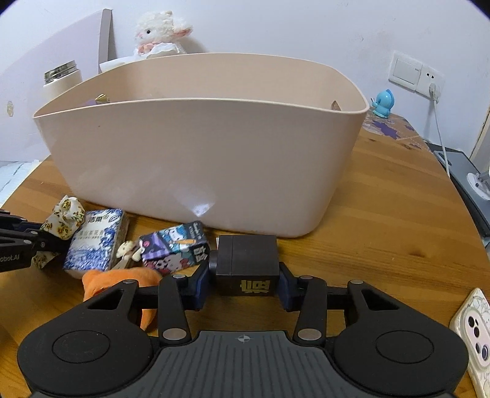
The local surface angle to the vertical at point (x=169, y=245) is 85 degrees.
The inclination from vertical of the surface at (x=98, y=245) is 86 degrees.
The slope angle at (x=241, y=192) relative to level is 85 degrees.
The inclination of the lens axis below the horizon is 43 degrees.
